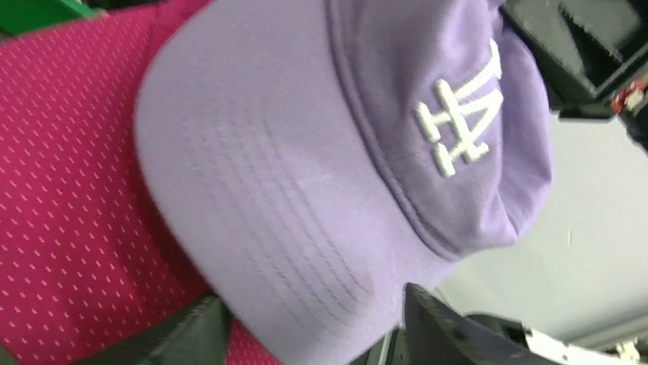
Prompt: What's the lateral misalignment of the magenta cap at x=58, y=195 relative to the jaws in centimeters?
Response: 7.9 centimeters to the left.

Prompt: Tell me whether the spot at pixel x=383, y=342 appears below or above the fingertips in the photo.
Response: Below.

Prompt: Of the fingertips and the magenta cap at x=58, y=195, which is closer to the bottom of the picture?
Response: The fingertips.

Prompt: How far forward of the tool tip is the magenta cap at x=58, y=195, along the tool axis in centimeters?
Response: 1.1 centimeters.

